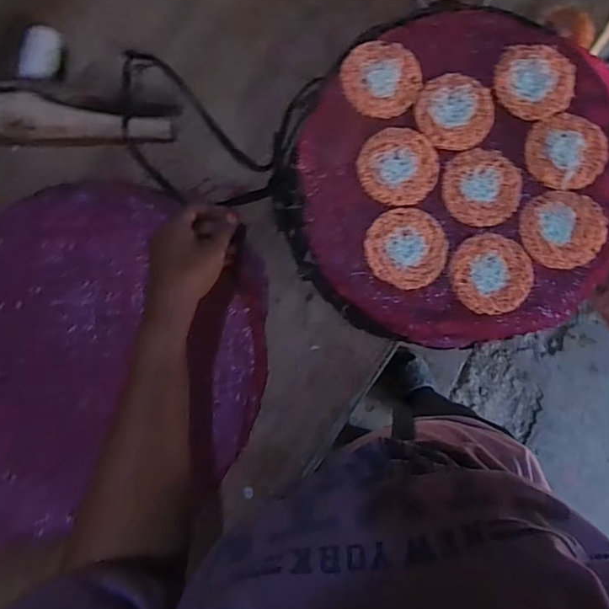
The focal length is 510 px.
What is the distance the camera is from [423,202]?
0.499 meters

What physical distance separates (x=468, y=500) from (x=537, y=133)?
36.6 centimetres

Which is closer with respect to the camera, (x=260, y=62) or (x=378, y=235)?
(x=378, y=235)

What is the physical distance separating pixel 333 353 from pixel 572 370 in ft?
3.534

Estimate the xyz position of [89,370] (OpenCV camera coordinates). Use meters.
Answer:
(-0.207, 0.061, 0.587)

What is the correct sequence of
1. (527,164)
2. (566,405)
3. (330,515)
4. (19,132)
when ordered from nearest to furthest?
(330,515) < (527,164) < (19,132) < (566,405)

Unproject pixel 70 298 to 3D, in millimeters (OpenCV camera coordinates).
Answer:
(-235, -13, 602)

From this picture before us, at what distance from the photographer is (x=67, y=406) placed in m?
0.584

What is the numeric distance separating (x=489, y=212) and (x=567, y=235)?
8.1 centimetres

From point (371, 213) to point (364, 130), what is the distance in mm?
87

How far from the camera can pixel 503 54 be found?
481 millimetres

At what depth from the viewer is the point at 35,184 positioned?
63.4cm

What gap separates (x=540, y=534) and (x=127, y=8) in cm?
67.7

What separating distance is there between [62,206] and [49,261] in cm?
6.2

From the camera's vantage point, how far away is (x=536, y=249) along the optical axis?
467mm

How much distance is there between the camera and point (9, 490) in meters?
0.577

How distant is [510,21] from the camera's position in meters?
0.481

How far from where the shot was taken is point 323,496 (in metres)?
0.352

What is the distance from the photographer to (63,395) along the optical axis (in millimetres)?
587

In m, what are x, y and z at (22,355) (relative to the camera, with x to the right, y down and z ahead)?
(-0.276, 0.045, 0.603)

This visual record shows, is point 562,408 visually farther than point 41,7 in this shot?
Yes

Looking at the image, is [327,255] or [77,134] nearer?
[327,255]

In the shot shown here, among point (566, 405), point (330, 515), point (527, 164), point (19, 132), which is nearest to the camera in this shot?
point (330, 515)
